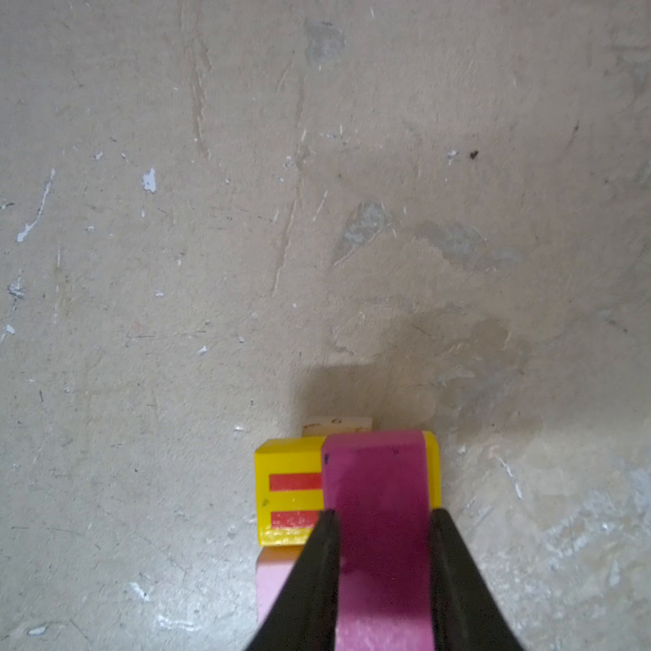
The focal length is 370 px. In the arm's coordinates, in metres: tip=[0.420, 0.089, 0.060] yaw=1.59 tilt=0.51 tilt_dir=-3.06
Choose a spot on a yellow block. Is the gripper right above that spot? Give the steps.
Yellow block: at (288, 467)
Spot straight below the gripper: (376, 532)
Error right in the image ≈ -0.028 m
Error up in the image ≈ 0.010 m
Image right, in the arm's axes = (cos(yaw), sin(yaw)) = (cos(1.59), sin(1.59)) = (-0.019, 1.000)
Image up, in the arm's axes = (-sin(yaw), cos(yaw)) = (-1.000, -0.019)
Move = error right * image right + error up * image up = -0.028 * (-0.019, 1.000) + 0.010 * (-1.000, -0.019) = (-0.009, -0.028) m
New position = tip + move = (0.420, 0.089) + (-0.009, -0.028) = (0.411, 0.061) m
Length of the move = sqrt((-0.009)^2 + (-0.028)^2) = 0.029 m
Lined up (within 0.02 m)? 0.029 >= 0.02, so no
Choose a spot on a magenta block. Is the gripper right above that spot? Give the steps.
Magenta block: at (380, 490)
Spot straight below the gripper: (376, 532)
Error right in the image ≈ 0.001 m
Error up in the image ≈ 0.012 m
Image right, in the arm's axes = (cos(yaw), sin(yaw)) = (cos(1.59), sin(1.59)) = (-0.019, 1.000)
Image up, in the arm's axes = (-sin(yaw), cos(yaw)) = (-1.000, -0.019)
Move = error right * image right + error up * image up = 0.001 * (-0.019, 1.000) + 0.012 * (-1.000, -0.019) = (-0.012, 0.001) m
New position = tip + move = (0.420, 0.089) + (-0.012, 0.001) = (0.408, 0.090) m
Length of the move = sqrt((-0.012)^2 + 0.001^2) = 0.012 m
Lined up (within 0.02 m)? 0.012 < 0.02, so yes
